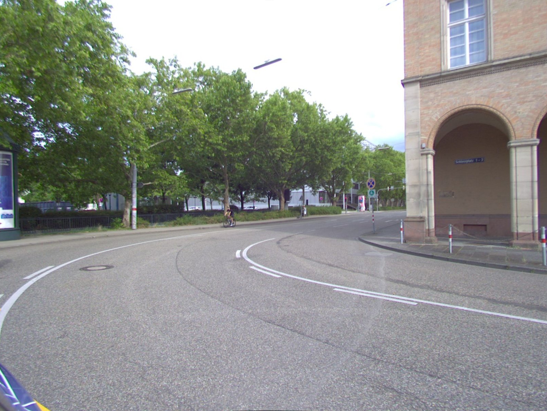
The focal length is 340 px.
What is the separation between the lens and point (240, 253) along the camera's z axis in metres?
11.2

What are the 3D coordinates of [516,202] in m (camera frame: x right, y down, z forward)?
(9.70, -0.11, 13.65)

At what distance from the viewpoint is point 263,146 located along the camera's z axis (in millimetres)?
31766

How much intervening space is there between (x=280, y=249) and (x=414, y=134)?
21.2 ft

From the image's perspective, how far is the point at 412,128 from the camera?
12.7 m

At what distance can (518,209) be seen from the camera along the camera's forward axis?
11055mm

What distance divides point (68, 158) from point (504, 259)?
24367 millimetres

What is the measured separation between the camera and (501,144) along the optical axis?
13.9m

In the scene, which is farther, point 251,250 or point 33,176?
point 33,176

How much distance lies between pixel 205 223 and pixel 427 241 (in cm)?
2131

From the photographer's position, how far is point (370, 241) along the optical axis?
1397 centimetres

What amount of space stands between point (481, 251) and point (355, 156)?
162 ft

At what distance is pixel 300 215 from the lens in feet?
157

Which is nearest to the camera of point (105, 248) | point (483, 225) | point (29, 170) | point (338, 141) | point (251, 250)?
point (251, 250)

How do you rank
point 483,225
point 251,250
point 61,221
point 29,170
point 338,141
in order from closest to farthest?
point 251,250
point 483,225
point 29,170
point 61,221
point 338,141

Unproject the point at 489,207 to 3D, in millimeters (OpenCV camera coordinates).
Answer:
(8919, 93, 14158)

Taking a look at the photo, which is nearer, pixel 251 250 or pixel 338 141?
pixel 251 250

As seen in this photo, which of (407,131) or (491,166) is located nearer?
(407,131)

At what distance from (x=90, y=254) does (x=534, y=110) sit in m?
15.0

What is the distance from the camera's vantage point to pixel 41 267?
8802mm

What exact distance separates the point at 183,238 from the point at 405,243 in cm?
1059

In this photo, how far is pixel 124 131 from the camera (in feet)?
63.3

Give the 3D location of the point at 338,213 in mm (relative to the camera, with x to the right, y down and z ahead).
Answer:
(11561, 1312, 60790)
